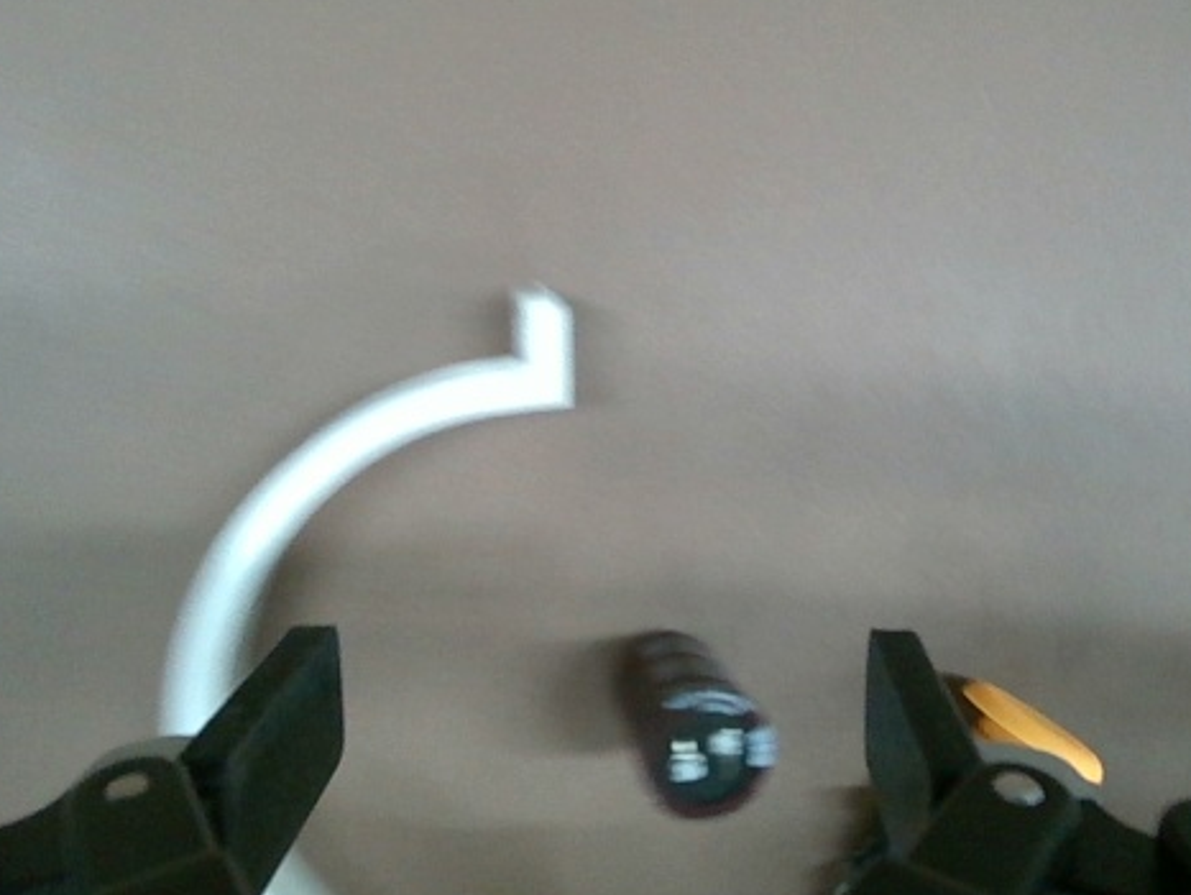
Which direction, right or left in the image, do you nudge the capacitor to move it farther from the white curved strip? right
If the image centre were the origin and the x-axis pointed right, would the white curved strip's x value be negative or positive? negative
